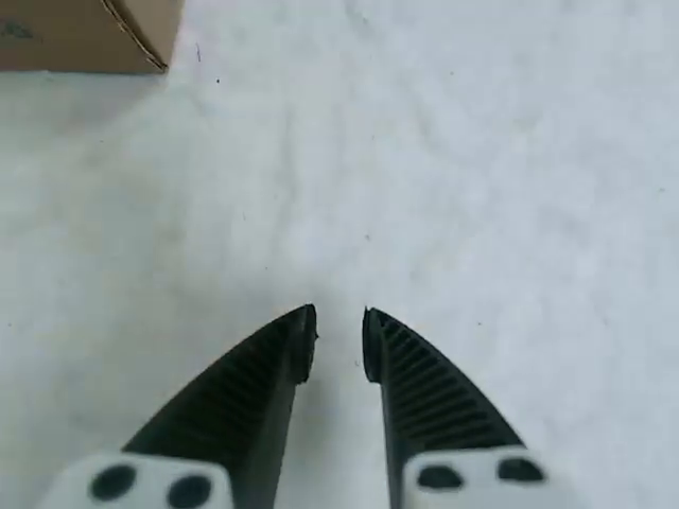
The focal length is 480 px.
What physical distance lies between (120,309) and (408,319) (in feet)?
0.316

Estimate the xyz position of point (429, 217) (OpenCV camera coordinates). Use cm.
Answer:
(2.8, -1.3, 16.7)

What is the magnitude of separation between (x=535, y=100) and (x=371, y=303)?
9.8cm

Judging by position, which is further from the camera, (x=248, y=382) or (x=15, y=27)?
(x=15, y=27)

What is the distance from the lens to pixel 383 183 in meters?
0.167

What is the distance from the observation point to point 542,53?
0.181m

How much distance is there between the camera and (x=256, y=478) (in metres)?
0.090

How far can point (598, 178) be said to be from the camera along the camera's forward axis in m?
0.173

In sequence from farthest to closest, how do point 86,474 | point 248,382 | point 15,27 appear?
point 15,27 > point 248,382 > point 86,474

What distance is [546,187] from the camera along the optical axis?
0.555 feet

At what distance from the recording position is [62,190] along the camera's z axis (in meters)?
0.170

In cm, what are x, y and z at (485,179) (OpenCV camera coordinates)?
(4.9, -2.7, 17.3)

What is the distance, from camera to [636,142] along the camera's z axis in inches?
6.95

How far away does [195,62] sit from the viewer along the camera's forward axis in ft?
0.594

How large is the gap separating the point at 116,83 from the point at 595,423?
8.10 inches

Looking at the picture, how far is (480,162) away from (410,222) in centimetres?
3.5

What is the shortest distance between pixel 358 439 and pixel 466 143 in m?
0.110

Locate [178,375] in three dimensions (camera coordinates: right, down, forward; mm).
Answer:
(-55, 39, 155)

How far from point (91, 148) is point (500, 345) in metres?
0.159

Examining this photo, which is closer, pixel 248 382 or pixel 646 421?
pixel 248 382

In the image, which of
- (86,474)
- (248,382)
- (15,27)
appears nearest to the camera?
(86,474)

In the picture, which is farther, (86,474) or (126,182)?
(126,182)

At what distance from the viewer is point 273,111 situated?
176 millimetres
